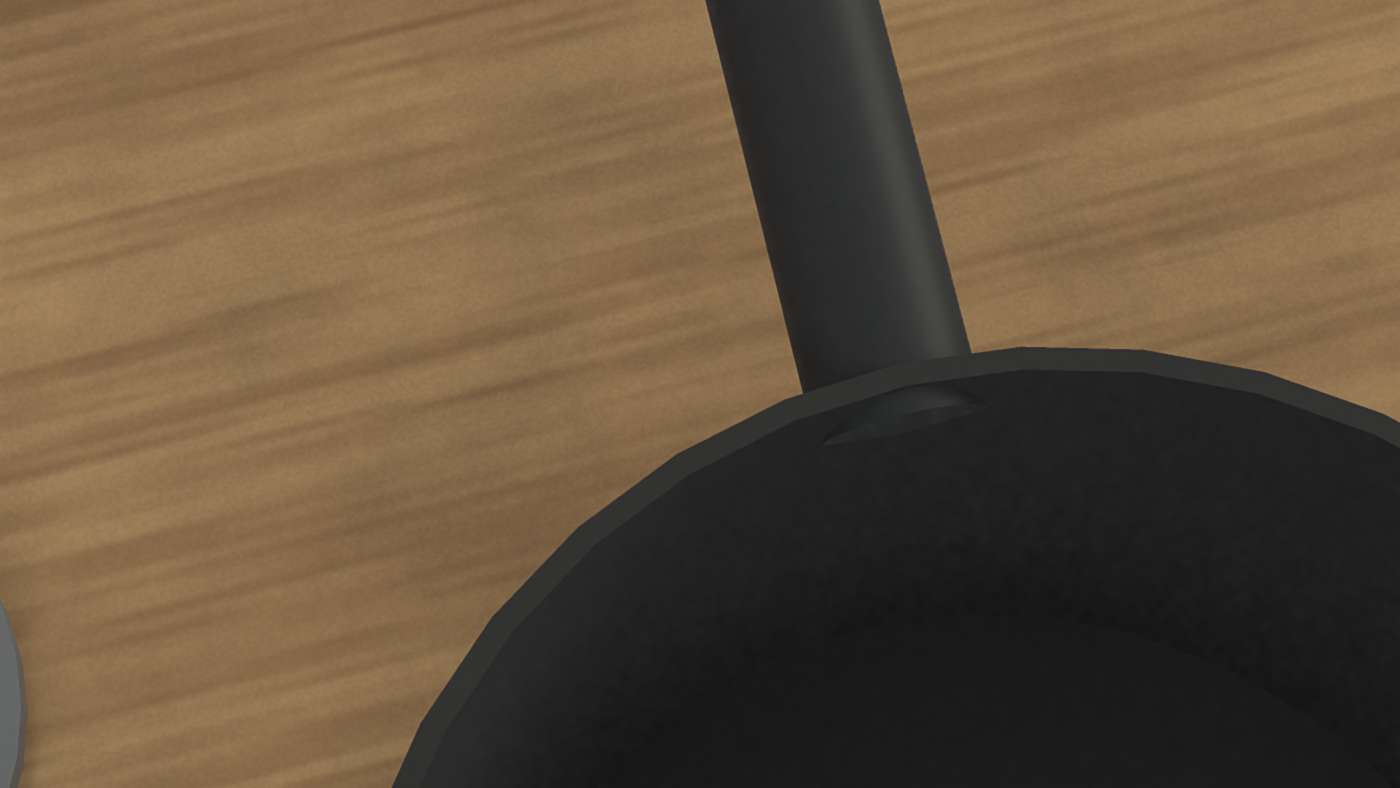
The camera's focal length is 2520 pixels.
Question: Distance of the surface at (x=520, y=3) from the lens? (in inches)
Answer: About 17.1 in

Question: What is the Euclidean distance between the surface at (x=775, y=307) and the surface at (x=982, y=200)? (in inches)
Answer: About 1.6 in

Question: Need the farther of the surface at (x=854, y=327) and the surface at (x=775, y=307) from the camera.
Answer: The surface at (x=775, y=307)

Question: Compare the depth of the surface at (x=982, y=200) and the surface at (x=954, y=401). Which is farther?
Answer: The surface at (x=982, y=200)

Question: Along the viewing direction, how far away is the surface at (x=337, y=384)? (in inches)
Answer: About 16.0 in

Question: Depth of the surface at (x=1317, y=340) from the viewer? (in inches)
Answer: About 16.1 in

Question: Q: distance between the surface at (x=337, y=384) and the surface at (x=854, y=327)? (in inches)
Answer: About 5.0 in

